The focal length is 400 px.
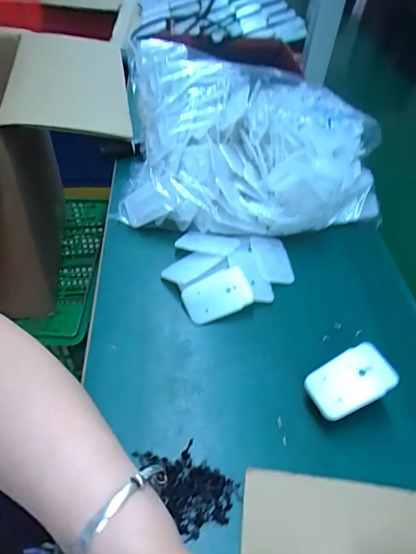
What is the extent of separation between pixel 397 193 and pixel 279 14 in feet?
3.645

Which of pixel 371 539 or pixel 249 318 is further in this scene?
pixel 249 318

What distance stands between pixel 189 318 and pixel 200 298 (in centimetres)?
2.3

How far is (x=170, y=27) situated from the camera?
0.782m

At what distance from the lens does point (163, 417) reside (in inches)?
13.36

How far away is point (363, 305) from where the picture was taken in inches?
16.94

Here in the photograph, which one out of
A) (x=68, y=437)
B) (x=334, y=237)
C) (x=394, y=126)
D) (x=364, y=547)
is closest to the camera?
(x=68, y=437)

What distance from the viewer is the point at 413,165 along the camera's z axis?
1.665 metres

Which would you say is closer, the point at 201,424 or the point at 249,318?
the point at 201,424

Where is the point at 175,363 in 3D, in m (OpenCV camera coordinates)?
(-0.031, 0.081, 0.373)

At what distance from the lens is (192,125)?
47.3cm

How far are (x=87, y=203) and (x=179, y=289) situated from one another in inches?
27.23

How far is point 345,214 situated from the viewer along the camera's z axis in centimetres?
50.1

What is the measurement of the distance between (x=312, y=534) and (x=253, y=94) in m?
0.498

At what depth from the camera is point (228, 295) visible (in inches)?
16.11

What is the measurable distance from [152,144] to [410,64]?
4.144 feet

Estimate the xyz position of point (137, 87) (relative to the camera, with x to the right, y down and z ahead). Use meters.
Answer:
(-0.096, -0.259, 0.542)

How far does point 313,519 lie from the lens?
0.287 metres

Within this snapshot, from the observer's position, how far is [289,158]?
0.493 m

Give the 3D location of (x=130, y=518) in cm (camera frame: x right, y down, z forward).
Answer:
(-3.9, 12.1, 19.8)

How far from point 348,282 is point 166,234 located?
0.221m

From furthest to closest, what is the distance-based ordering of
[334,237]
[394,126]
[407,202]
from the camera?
[407,202] > [394,126] > [334,237]

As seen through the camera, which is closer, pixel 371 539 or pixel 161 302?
pixel 371 539
